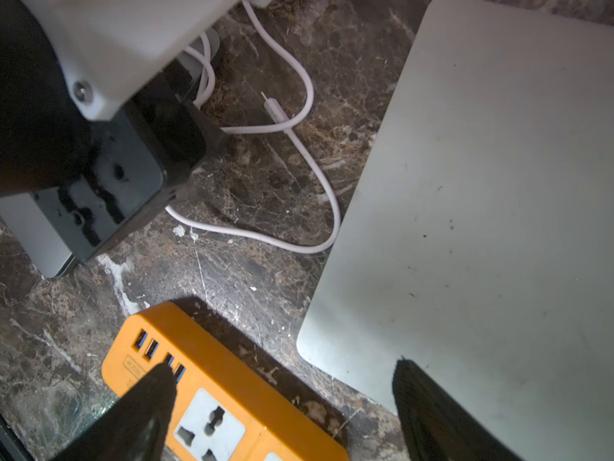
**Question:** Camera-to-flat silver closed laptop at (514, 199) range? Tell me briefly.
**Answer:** Maybe 14.3 centimeters.

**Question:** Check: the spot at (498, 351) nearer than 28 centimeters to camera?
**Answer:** yes

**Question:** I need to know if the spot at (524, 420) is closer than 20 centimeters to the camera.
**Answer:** yes

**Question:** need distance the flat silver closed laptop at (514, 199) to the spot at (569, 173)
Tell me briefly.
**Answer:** Roughly 2.7 centimeters in a straight line.

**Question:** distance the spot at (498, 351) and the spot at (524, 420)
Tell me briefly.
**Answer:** About 3.2 centimeters, straight-line.

